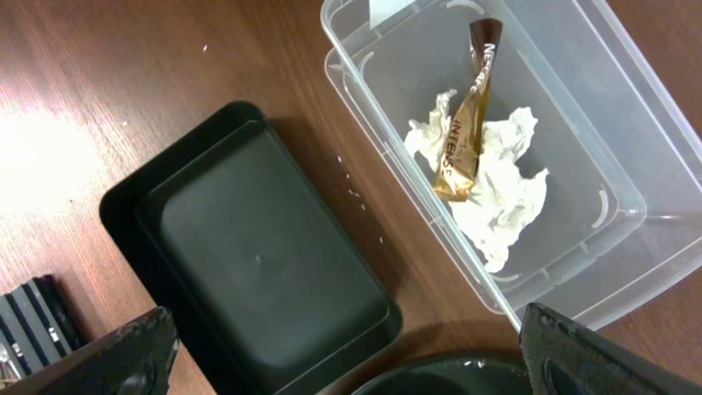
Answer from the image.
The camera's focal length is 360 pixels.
From which side should air be blown at the shallow black tray at <239, 251> to move it toward the photo's middle, right or left?
left
If the image were mistakenly rotated 180 degrees, which side of centre would the shallow black tray at <239, 251> land on, left or right?
right
